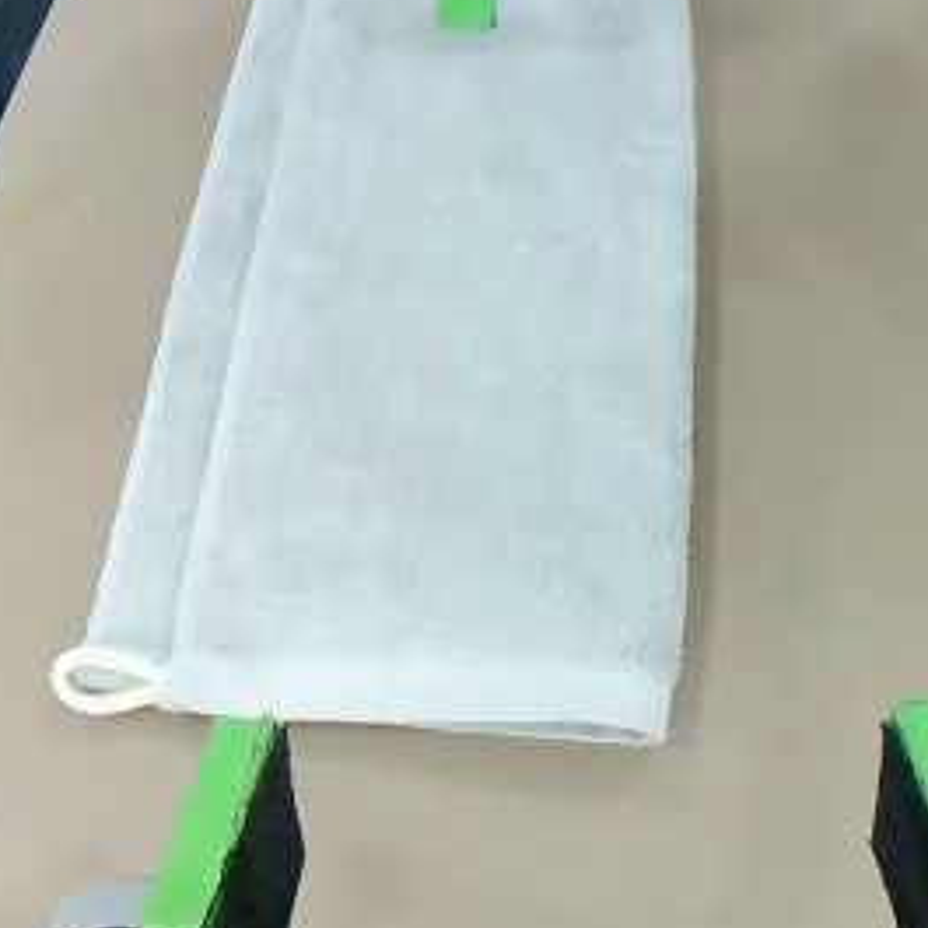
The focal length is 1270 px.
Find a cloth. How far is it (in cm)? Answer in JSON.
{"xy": [407, 499], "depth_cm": 40.6}
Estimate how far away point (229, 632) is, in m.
0.385
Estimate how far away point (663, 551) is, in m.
0.390
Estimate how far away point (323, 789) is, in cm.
36.1
